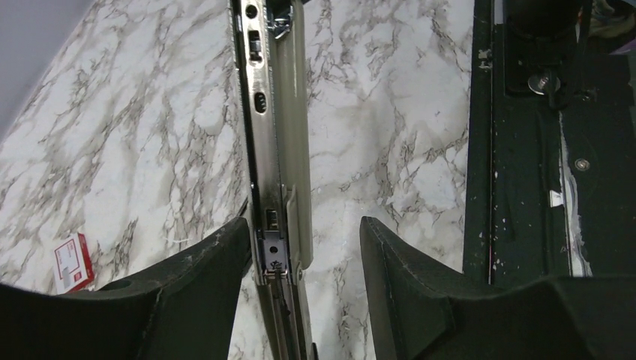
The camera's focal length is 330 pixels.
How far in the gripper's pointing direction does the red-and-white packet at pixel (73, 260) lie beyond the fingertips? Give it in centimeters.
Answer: 9.8cm
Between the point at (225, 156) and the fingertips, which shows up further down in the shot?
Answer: the fingertips
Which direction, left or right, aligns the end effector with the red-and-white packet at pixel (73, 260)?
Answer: left
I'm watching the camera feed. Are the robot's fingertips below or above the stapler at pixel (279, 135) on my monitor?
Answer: below
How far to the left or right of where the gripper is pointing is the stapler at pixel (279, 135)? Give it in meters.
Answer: left by 0.012m
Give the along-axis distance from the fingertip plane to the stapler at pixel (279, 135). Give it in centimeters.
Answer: 3.4cm
